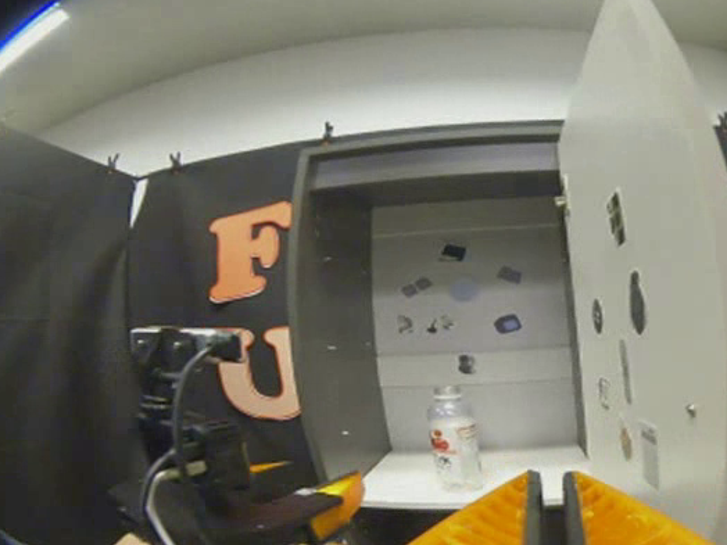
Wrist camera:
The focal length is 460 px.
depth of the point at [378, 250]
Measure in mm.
Approximately 903 millimeters.

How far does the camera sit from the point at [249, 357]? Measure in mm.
The depth is 968 millimeters.

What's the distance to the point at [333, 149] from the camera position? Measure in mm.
Around 658 millimeters.

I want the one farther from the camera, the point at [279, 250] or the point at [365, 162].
The point at [279, 250], it's more distant.

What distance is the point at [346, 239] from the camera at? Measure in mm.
About 792 millimeters.

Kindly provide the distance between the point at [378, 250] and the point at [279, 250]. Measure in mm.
239 millimeters or so.

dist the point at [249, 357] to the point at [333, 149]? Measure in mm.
The distance is about 556 millimeters.

